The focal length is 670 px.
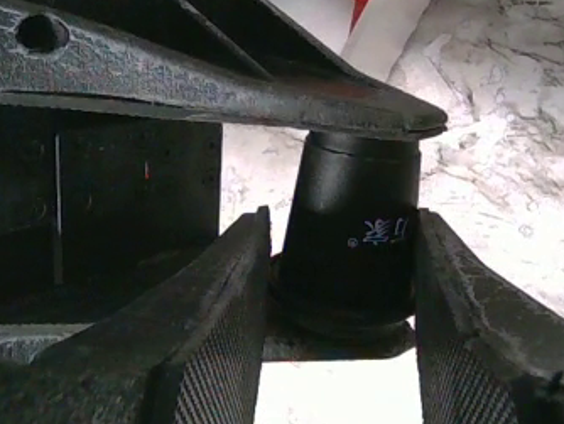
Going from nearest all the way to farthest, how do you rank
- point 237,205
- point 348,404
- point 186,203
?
point 186,203 < point 348,404 < point 237,205

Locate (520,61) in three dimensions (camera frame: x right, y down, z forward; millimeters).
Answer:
(123, -77, 325)

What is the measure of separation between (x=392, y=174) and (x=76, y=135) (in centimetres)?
8.2

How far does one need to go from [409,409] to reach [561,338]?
28.1cm

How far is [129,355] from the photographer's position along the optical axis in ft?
0.250

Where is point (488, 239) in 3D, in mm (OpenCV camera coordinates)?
(104, 14, 328)

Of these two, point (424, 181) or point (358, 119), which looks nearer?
point (358, 119)

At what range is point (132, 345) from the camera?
0.263 feet

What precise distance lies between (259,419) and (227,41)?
29.8 centimetres

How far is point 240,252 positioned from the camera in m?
0.117

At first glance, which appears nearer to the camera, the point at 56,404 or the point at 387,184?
the point at 56,404

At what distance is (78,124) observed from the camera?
0.551ft

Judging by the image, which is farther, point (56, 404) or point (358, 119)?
point (358, 119)

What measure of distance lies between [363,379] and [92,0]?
0.867 feet

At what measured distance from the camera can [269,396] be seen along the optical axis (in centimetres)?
39.6

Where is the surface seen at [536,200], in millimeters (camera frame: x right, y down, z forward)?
(124, -5, 315)

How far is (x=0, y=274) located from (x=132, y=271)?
0.032 m

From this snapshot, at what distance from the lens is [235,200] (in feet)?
1.397

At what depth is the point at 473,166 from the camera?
13.23 inches

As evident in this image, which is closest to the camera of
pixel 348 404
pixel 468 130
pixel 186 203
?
pixel 186 203

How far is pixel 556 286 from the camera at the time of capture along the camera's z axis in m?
0.306

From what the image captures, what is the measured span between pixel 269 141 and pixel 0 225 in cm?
26.2

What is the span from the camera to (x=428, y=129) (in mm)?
131
